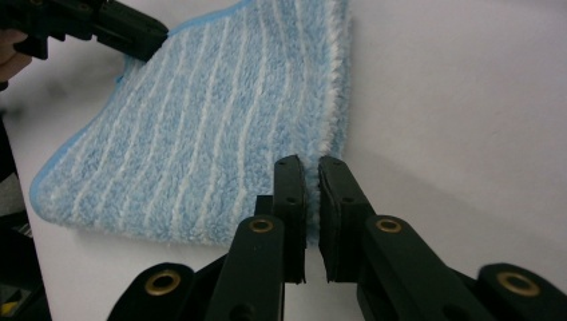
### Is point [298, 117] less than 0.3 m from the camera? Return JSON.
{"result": true}

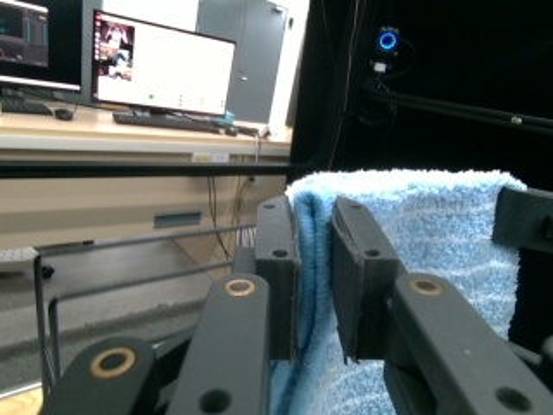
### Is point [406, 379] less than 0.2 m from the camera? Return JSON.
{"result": true}

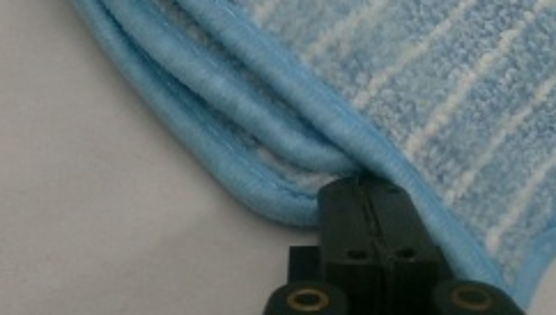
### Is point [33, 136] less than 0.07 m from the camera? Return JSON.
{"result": false}

